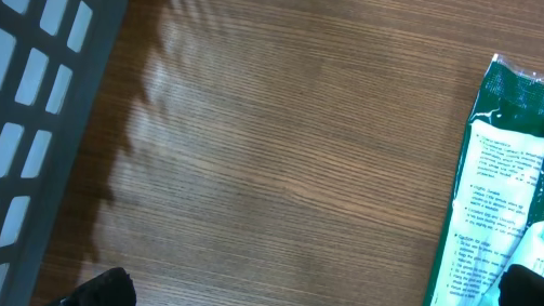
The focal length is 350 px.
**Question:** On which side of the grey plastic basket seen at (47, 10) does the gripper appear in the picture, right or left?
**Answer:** Right

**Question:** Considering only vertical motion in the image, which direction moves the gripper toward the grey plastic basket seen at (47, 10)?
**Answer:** Up

